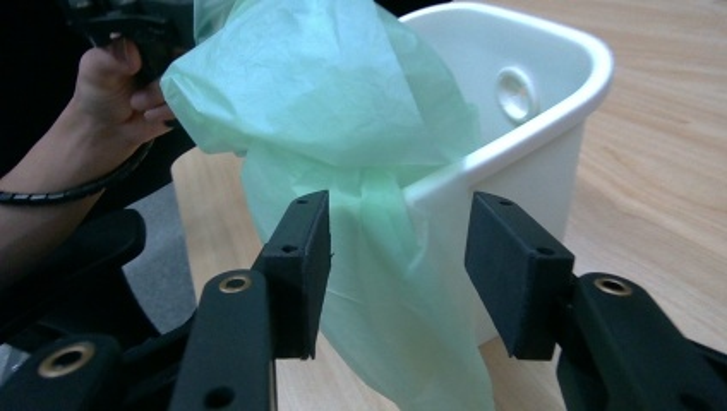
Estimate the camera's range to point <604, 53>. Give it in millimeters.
Roughly 124 mm from the viewpoint.
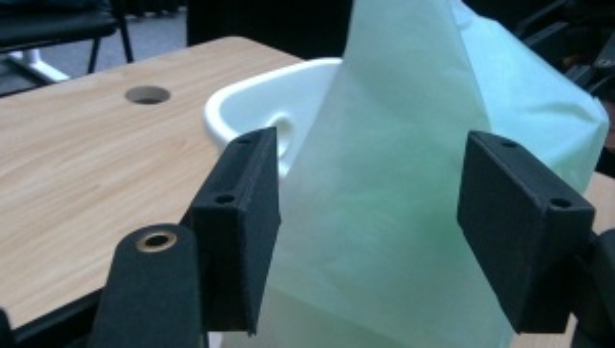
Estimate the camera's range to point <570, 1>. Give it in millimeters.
Roughly 263 mm from the viewpoint.
